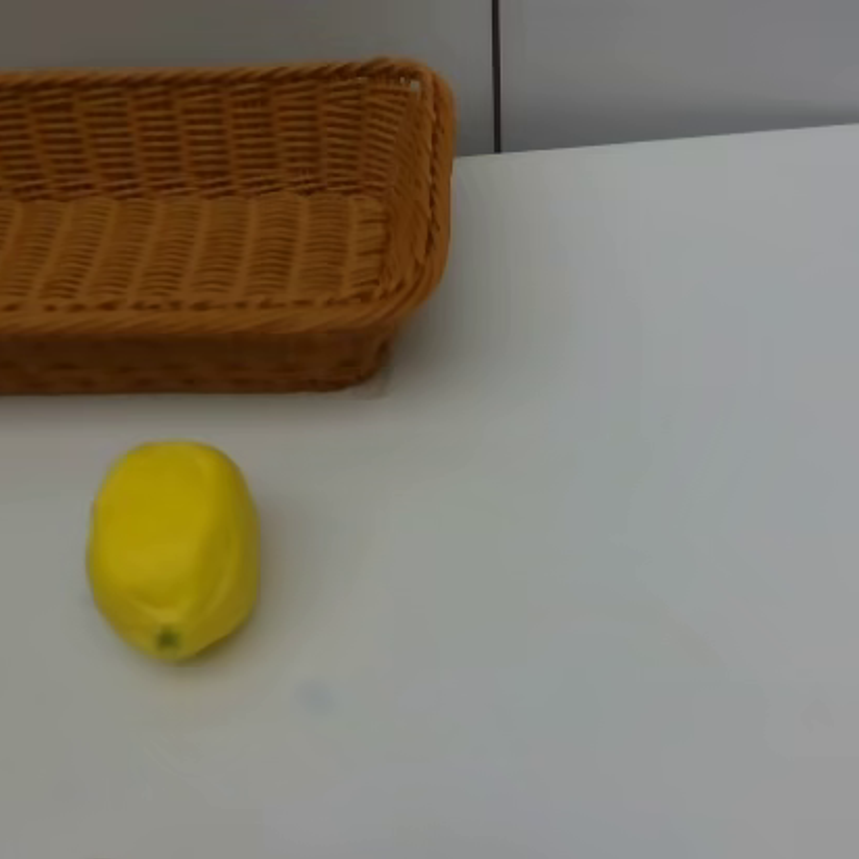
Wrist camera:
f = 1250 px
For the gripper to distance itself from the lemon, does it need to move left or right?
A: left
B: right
B
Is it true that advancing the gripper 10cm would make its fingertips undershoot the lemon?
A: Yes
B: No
A
